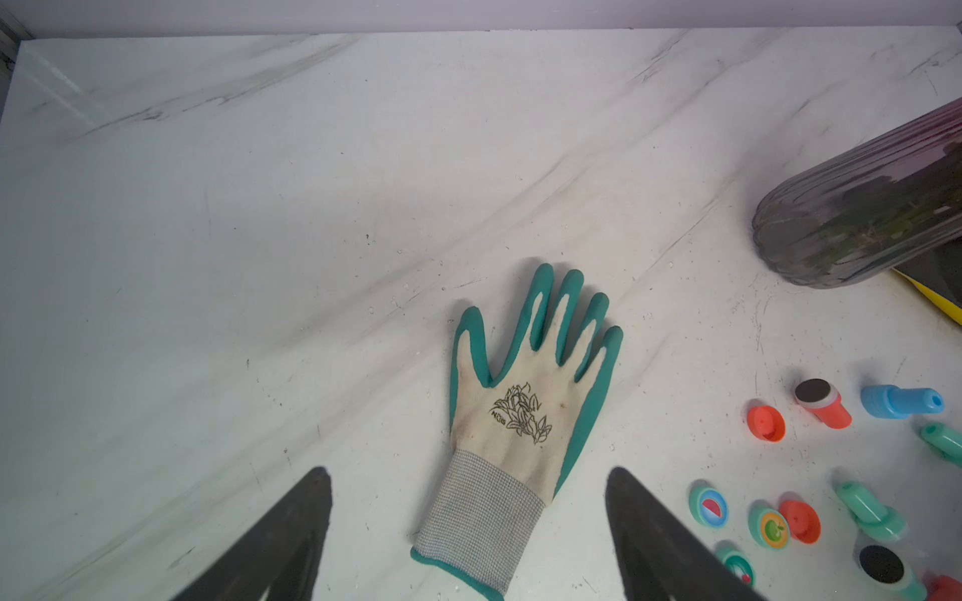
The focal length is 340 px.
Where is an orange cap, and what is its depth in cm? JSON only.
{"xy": [766, 422], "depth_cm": 27.9}
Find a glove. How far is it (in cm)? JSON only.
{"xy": [522, 416], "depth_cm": 25.4}
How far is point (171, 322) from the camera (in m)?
0.26
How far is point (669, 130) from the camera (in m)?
0.36
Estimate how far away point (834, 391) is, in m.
0.27
